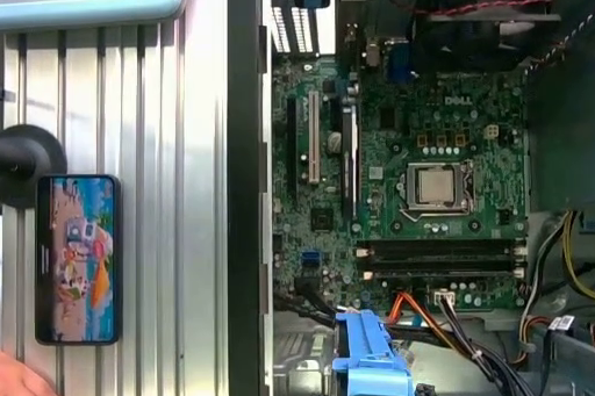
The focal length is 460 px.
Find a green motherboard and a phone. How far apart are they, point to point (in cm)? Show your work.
Green motherboard: pixel (400, 178), depth: about 43.9 cm
Phone: pixel (79, 221), depth: about 44.0 cm
Offset across the image: about 31.1 cm
Depth offset = 44.0 - 43.9 = 0.1 cm
Distance = sqrt(offset across the image^2 + depth offset^2) = sqrt(31.1^2 + 0.1^2) = 31.1 cm
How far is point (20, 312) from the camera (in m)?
0.449
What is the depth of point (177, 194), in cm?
45.6
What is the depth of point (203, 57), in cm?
45.7
